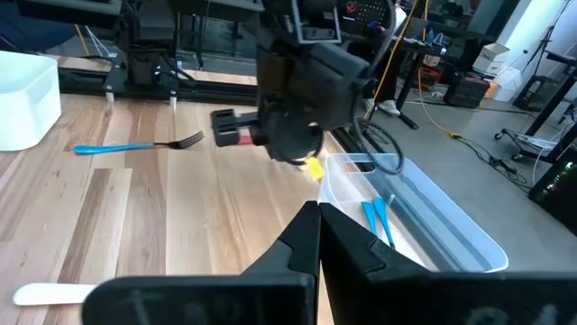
depth at the spot at pixel (x=553, y=150)	287 centimetres
range the spot at pixel (x=241, y=204) to the spot at pixel (x=339, y=294)	32 centimetres
nearer of the spot at pixel (x=509, y=88) and the spot at pixel (x=241, y=204)	the spot at pixel (x=241, y=204)
the spot at pixel (x=421, y=227) z-depth	40 centimetres
the spot at pixel (x=415, y=157) depth value	262 centimetres
the spot at pixel (x=339, y=294) depth from viewpoint	7 centimetres
